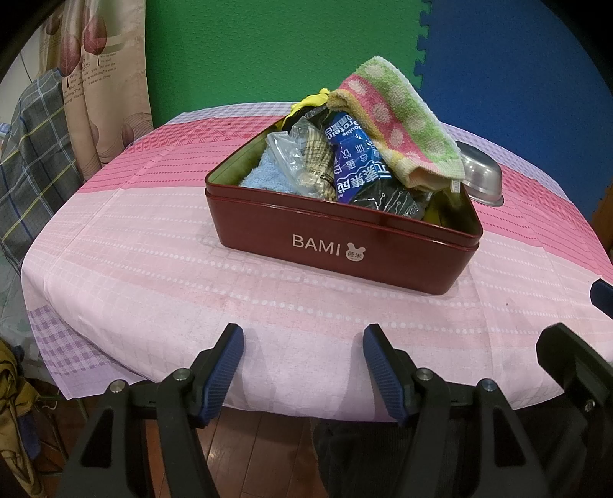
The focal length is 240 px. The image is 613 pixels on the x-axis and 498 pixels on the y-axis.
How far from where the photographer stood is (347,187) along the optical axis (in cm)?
15.0

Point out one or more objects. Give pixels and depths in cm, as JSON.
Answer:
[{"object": "red tin", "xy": [345, 245], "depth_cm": 13.2}, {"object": "striped towel", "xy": [399, 111], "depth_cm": 14.2}]

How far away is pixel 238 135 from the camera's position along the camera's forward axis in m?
0.328

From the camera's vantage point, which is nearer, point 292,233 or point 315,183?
point 292,233

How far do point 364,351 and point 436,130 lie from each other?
157mm

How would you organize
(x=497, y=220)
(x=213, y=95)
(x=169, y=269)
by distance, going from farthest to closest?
(x=213, y=95), (x=497, y=220), (x=169, y=269)

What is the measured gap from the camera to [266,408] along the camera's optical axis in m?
0.104

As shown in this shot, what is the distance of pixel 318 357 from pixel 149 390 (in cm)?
8.2

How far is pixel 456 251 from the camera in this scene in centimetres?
11.0

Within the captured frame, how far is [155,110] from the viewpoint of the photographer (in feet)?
1.730

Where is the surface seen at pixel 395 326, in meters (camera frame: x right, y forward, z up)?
(0.054, 0.125, -0.036)

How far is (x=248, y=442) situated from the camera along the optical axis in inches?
19.49

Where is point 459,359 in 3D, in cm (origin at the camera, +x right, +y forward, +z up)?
(9.2, 10.7, -5.6)

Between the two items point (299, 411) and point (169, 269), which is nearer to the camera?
point (299, 411)

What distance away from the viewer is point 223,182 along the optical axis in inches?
6.09

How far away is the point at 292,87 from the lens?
0.469 metres

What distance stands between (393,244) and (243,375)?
0.105m

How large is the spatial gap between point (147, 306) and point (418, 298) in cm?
17.8
